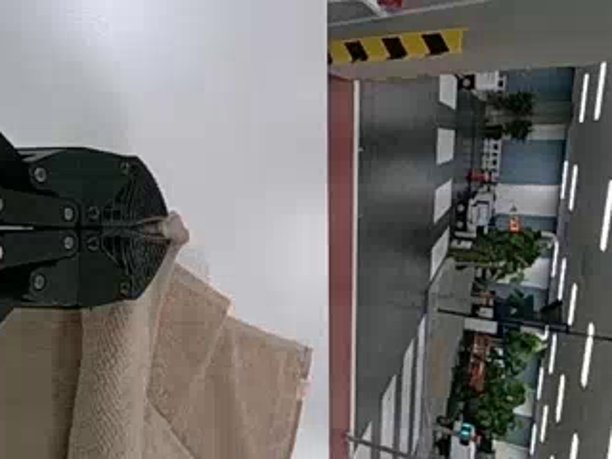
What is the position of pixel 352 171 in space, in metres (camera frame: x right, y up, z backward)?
(0.347, 0.434, -3.083)

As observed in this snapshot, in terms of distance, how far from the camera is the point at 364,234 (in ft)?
11.247

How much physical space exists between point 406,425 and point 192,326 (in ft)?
20.309

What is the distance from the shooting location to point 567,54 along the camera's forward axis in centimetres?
196.5

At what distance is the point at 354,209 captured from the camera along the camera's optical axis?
10.442 ft

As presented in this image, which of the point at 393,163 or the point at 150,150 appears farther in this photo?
the point at 393,163

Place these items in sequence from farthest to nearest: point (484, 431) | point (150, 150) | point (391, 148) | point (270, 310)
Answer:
point (484, 431)
point (391, 148)
point (270, 310)
point (150, 150)

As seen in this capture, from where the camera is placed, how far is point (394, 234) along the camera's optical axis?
433.5 centimetres

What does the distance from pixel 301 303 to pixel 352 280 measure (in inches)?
109.67

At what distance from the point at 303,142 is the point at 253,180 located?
11.6 centimetres

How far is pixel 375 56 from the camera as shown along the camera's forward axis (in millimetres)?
2010

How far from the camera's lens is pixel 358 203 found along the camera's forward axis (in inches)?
128.46

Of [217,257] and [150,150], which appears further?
[217,257]

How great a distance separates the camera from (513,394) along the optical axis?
10.230 meters

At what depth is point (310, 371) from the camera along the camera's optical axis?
1.931 ft

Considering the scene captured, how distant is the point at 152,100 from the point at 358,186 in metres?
2.966

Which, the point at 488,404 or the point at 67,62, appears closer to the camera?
the point at 67,62

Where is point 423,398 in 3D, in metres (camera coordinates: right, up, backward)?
(1.933, -2.787, -6.805)

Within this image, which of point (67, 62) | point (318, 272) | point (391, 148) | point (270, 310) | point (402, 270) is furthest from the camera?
point (402, 270)

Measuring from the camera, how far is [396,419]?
5135mm

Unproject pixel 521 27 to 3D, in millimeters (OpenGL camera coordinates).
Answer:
(886, 832, -1691)

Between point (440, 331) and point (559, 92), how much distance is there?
8612 millimetres

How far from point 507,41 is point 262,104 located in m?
1.714
